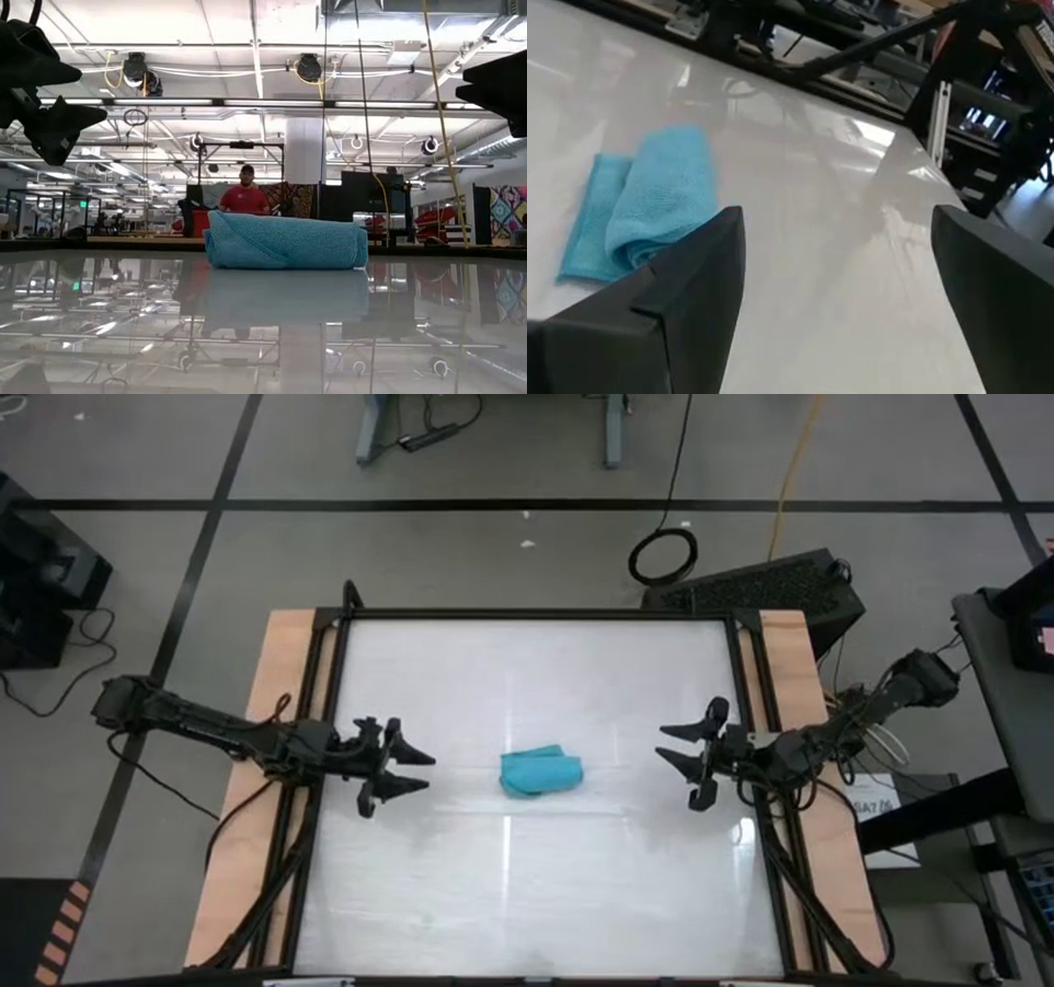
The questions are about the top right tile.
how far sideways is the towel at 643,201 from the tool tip 10.8 cm left
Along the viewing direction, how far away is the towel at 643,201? 27.8 cm
